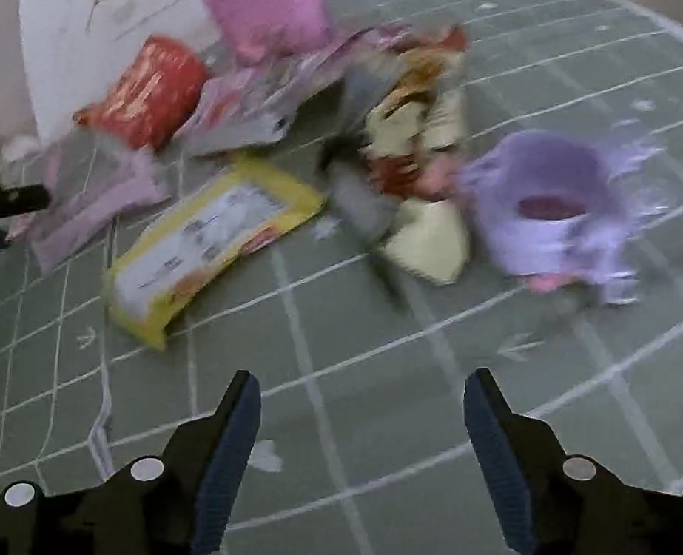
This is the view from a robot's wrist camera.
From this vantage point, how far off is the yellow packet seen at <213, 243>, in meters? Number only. 0.218
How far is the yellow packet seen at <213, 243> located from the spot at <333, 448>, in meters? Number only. 0.115
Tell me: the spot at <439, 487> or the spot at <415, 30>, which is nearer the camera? spot at <439, 487>
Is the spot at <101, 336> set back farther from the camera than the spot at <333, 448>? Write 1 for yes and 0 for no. 1
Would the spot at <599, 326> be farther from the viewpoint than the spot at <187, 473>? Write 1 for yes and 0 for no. 1
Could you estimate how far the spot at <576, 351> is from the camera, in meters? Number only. 0.150
